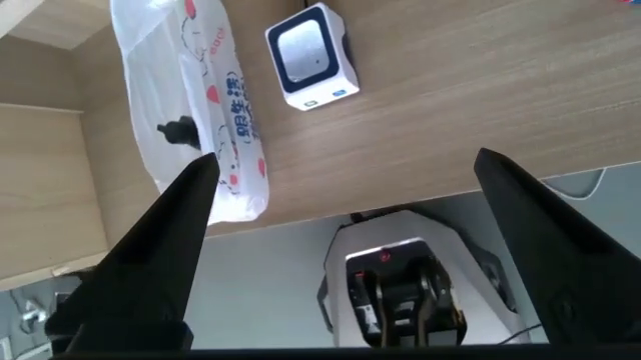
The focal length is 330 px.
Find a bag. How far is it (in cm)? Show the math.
Position in the image: (172, 90)
Edges: (131, 120), (246, 96)
Size in the image = √((246 − 131)² + (120 − 96)²) = 117 px
Real size ≈ 18.6 cm
Depth = focal length × real size ÷ size in the image = 330 × 18.6 ÷ 117 = 52.5 cm
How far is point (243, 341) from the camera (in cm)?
146.6
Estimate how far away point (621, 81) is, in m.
0.351
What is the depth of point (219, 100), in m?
0.473
